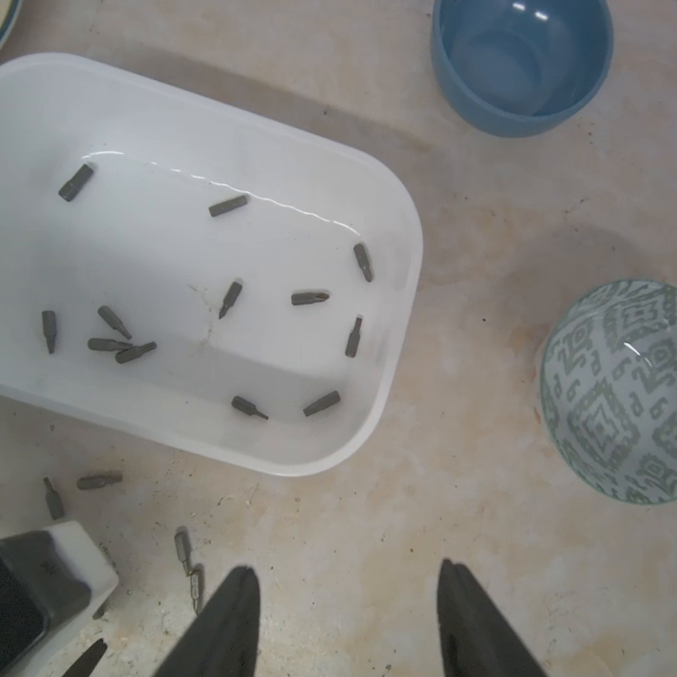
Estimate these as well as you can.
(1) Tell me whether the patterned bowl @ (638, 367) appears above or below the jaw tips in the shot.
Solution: above
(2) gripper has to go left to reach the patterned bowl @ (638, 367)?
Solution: no
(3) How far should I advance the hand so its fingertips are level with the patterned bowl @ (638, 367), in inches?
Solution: 6.9 in
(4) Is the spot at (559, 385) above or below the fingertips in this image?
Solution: above
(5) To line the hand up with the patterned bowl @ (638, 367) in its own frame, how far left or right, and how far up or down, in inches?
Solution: right: 7.5 in; down: 2.1 in
